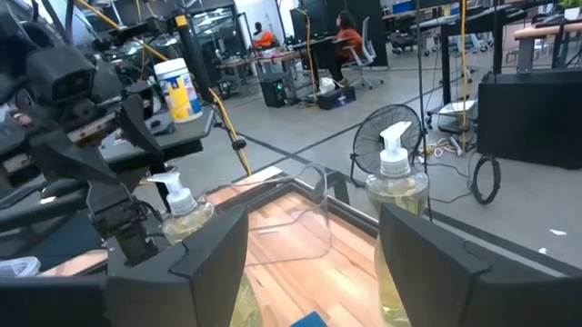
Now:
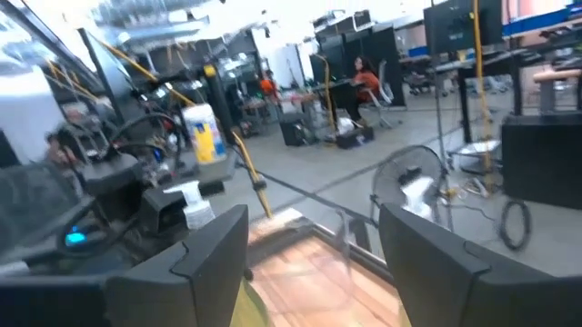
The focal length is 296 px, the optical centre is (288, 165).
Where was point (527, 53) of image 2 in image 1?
[511, 8]
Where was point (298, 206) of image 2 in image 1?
[278, 164]
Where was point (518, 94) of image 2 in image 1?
[498, 53]
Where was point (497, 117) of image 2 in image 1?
[477, 77]
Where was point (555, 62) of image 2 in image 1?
[536, 19]
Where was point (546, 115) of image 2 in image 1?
[524, 74]
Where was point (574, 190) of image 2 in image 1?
[541, 147]
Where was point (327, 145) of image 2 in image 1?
[308, 106]
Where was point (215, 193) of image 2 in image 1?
[193, 152]
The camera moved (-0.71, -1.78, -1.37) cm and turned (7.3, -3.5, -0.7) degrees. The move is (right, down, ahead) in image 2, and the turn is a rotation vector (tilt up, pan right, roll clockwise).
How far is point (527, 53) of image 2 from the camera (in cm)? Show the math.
In image 1: (511, 8)
Lens distortion: small
With the camera's turn undone = (511, 8) rotated by (-7.3, 3.5, 0.7) degrees = (528, 50)
Disparity in y = 50 − 53 = -3 px, too small to triangulate
Depth by eye ≈ 232.7 cm
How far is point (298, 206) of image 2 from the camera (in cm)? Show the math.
In image 1: (278, 164)
Lens distortion: small
With the camera's turn undone = (278, 164) rotated by (-7.3, 3.5, 0.7) degrees = (296, 202)
Disparity in y = 202 − 206 = -4 px, too small to triangulate
Depth by eye ≈ 299.3 cm
